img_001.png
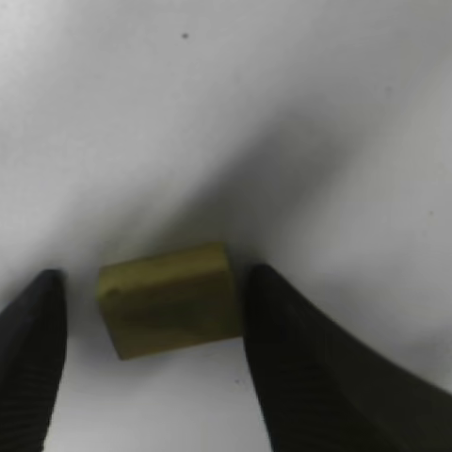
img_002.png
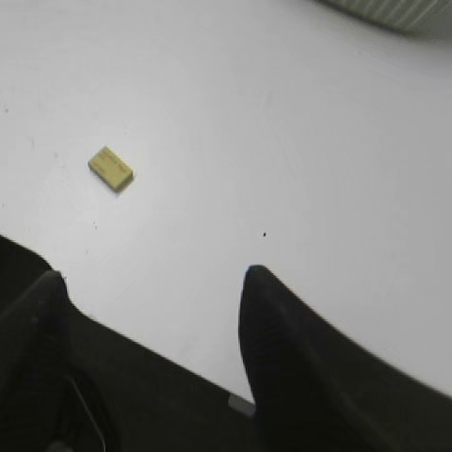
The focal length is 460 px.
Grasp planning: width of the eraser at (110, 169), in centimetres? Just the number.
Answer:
2.3
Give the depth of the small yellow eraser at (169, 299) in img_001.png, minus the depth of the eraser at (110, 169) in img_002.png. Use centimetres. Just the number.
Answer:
-26.1
